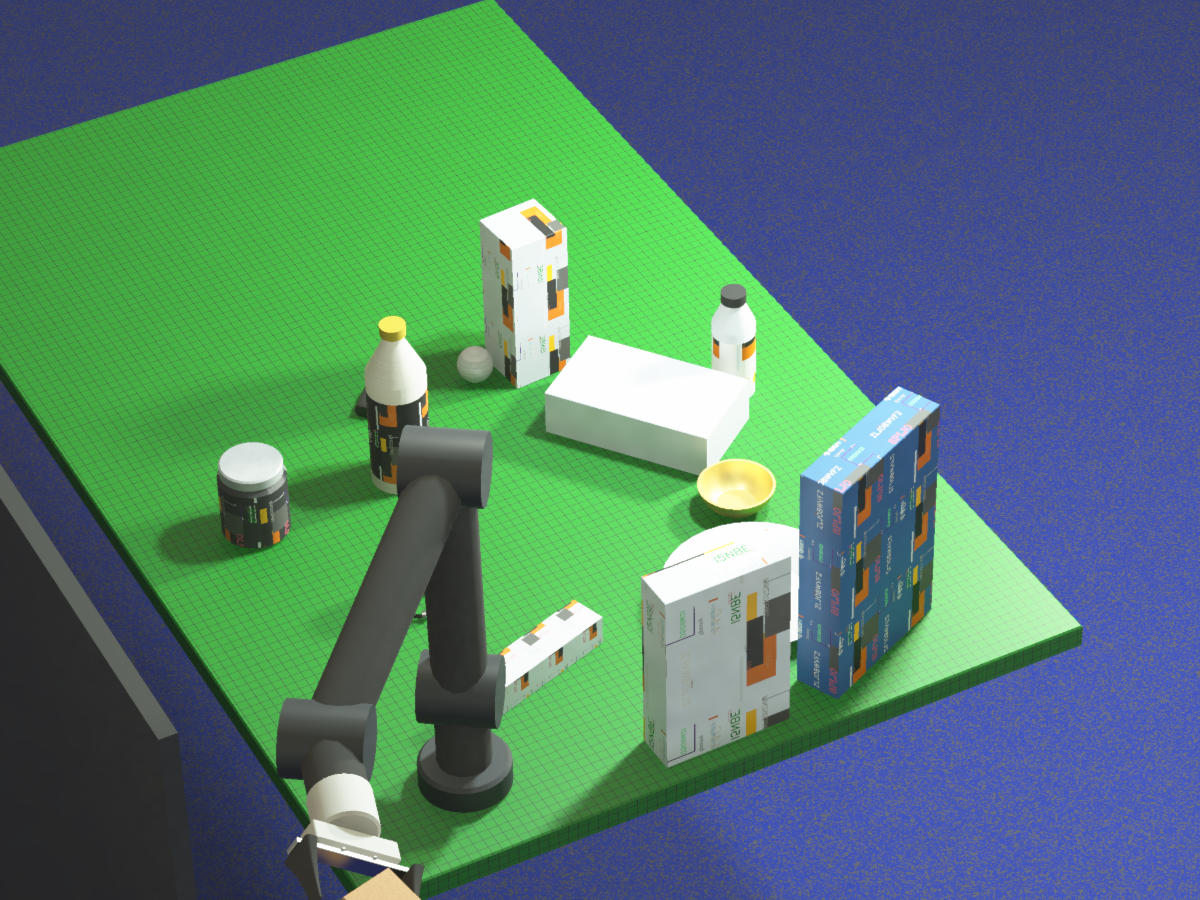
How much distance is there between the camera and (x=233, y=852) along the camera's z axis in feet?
17.633

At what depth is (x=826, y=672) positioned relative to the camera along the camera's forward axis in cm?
439.7

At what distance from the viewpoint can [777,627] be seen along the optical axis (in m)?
4.294

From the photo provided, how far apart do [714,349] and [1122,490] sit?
1.302 m

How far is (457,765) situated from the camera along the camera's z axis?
4.268m

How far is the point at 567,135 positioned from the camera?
5230 mm

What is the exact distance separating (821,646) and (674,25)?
264.3cm

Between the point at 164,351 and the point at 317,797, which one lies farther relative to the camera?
the point at 164,351

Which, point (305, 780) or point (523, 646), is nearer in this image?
point (305, 780)

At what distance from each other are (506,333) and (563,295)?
8.0cm

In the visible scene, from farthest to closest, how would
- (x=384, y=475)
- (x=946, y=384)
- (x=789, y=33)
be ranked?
1. (x=789, y=33)
2. (x=946, y=384)
3. (x=384, y=475)

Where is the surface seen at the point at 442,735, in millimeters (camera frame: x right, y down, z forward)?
(-163, 295, 4252)

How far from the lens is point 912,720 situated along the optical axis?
18.189 feet

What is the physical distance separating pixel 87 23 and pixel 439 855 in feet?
9.733

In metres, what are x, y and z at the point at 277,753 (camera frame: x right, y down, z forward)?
(-0.303, 0.285, 3.864)

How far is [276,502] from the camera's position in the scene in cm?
458.4

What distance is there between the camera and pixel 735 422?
474.1cm
